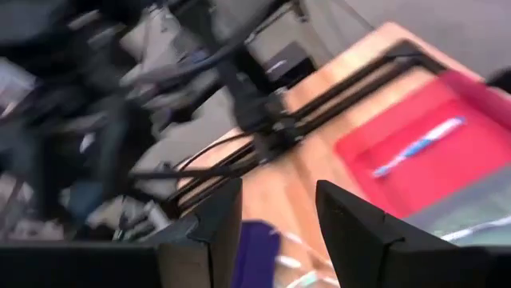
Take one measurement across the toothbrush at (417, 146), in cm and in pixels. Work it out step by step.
Actual size: about 18.8 cm
Opposite edges: (373, 176), (462, 117)
Size in pixels = sqrt((462 - 373)^2 + (176 - 117)^2) = 107 px
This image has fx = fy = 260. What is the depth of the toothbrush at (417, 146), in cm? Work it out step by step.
Depth = focal length * actual size / size in pixels = 260 * 18.8 / 107 = 45.7 cm
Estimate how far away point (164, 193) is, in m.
0.73
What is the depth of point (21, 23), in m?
0.17
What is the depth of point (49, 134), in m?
0.20
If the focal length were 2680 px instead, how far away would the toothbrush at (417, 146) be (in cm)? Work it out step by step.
Depth = focal length * actual size / size in pixels = 2680 * 18.8 / 107 = 470.9 cm
